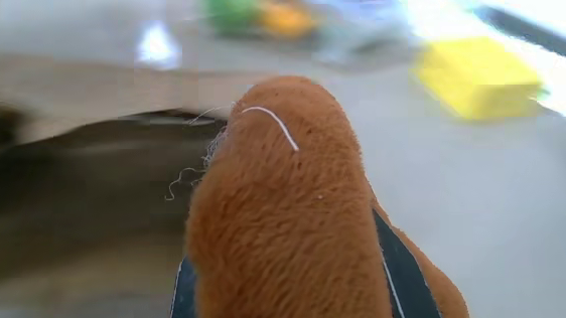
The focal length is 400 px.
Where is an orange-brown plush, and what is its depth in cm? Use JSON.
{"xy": [292, 298], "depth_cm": 5.4}
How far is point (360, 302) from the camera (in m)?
0.055
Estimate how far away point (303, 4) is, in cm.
41.2
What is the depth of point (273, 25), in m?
0.436
